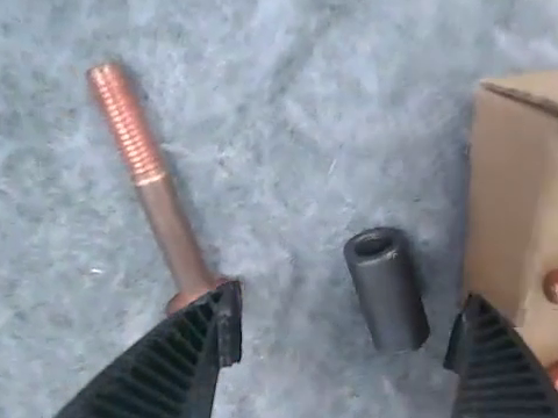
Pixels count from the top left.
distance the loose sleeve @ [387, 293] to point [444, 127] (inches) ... 2.0
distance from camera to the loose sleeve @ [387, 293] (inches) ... 6.0
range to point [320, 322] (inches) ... 6.9
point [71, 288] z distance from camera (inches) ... 6.2
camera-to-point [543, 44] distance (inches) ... 5.9
